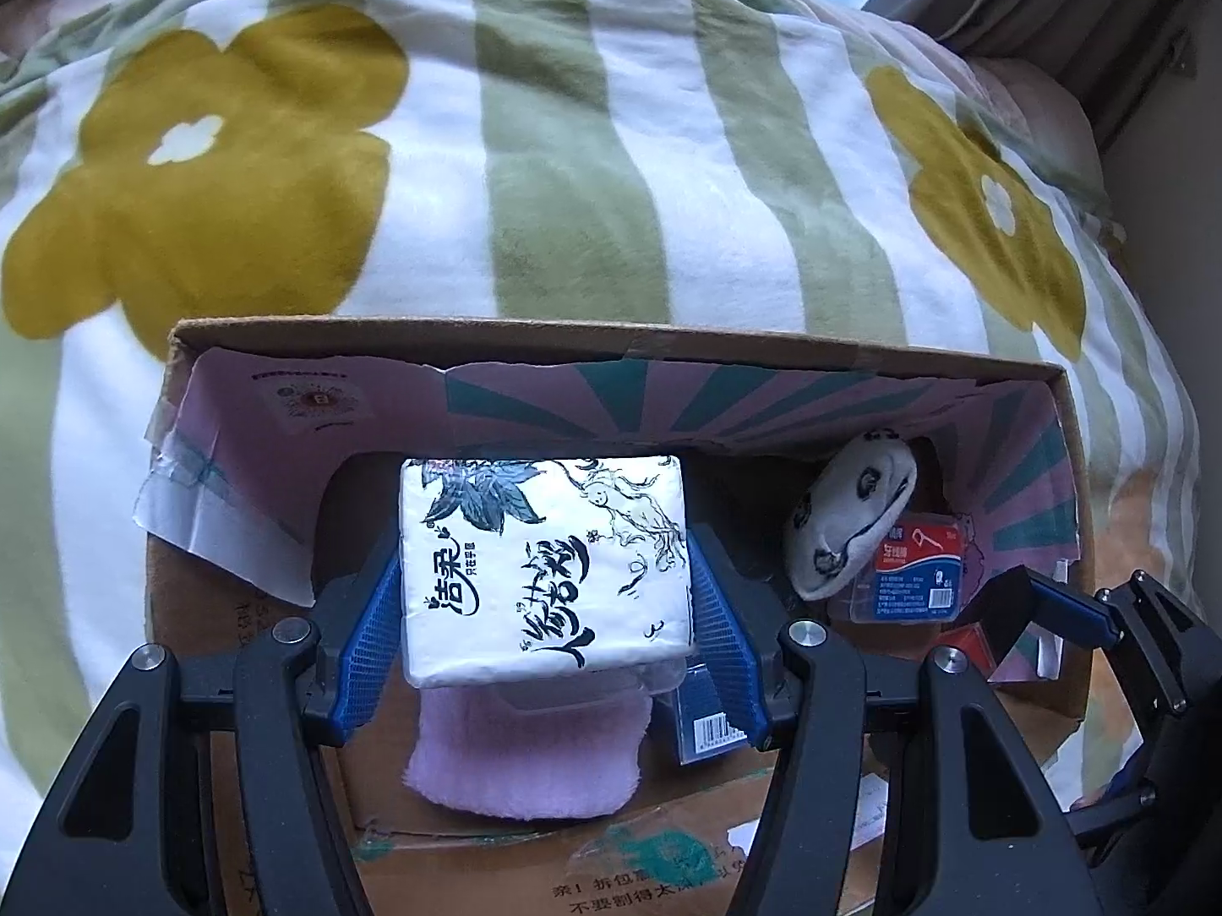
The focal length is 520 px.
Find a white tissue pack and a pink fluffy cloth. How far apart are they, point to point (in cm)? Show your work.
White tissue pack: pixel (548, 567), depth ~ 10.1 cm
Pink fluffy cloth: pixel (488, 757), depth ~ 13.7 cm
Gap in the image plane ~ 7.8 cm
Depth gap = 13.7 - 10.1 = 3.6 cm
Distance = sqrt(gap in the image plane**2 + depth gap**2) = sqrt(7.8**2 + 3.6**2) = 8.6 cm
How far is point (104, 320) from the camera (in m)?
0.172
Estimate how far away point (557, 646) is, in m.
0.095
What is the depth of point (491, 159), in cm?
21.5
